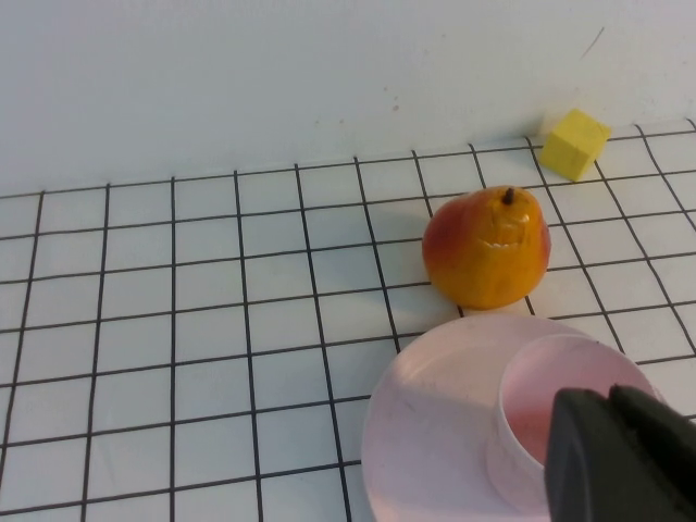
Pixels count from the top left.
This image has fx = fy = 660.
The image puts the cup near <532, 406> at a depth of 0.406 m.
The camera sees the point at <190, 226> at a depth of 0.514 m.
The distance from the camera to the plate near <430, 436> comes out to 0.409 m.
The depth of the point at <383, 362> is 0.444 m.
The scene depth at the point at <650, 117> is 0.586 m.
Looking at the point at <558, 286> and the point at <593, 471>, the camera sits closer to the point at <593, 471>.
